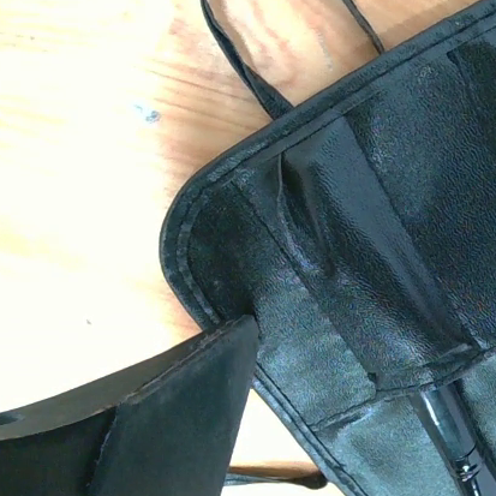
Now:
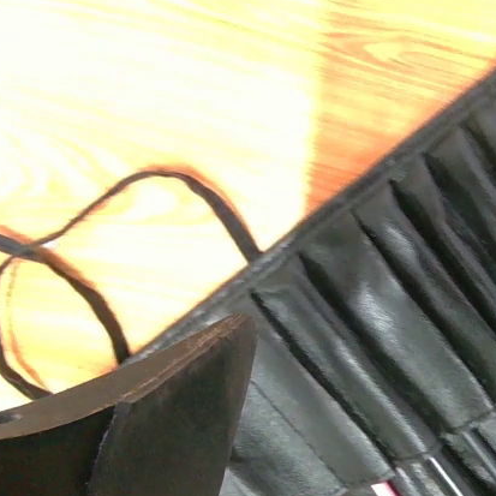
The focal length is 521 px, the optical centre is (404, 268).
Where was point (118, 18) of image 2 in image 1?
out of view
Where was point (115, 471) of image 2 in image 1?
on the gripper
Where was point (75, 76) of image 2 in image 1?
out of view
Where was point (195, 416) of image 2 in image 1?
on the gripper
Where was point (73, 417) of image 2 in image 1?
on the gripper
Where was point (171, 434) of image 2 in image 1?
on the gripper
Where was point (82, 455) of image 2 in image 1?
on the gripper
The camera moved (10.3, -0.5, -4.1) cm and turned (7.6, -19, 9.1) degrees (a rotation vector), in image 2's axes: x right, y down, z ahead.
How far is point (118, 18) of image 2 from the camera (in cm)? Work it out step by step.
Same point in image 1: out of view, so can't triangulate
Depth ~ 15.5 cm
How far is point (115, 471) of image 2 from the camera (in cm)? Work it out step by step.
Same point in image 1: it moves with the camera, so can't triangulate
Depth ~ 7.8 cm
